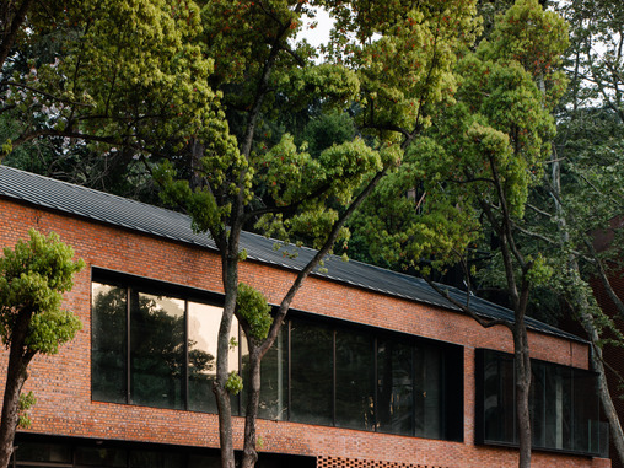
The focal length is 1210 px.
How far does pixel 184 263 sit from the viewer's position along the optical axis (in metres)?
21.9

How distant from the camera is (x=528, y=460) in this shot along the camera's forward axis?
87.5 ft

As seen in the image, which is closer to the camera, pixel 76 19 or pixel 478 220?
pixel 76 19

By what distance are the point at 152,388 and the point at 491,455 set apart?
10.8 metres

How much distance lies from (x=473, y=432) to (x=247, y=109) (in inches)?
433

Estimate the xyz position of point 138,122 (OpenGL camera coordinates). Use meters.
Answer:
(-2.57, 1.65, -17.92)

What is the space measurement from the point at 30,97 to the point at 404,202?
1232cm

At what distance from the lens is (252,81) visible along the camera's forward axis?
2118 centimetres

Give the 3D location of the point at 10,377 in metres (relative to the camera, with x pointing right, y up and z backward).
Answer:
(-3.56, -1.69, -14.17)

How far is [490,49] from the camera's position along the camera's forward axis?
85.2 feet

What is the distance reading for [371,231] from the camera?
2777 centimetres

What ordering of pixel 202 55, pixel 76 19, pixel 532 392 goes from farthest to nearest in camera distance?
pixel 532 392
pixel 202 55
pixel 76 19

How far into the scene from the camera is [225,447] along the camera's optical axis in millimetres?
19528

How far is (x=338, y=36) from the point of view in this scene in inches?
829

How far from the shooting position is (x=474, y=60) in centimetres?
2531

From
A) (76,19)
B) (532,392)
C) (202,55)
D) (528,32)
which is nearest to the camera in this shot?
(76,19)

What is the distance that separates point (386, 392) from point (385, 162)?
290 inches

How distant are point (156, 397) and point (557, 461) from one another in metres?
13.6

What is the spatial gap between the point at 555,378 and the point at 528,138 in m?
8.71

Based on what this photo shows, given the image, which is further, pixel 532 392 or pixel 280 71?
pixel 532 392

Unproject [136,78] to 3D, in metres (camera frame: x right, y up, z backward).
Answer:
(-2.46, 2.19, -17.02)

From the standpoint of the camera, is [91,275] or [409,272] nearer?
[91,275]

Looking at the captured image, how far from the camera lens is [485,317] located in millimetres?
29297
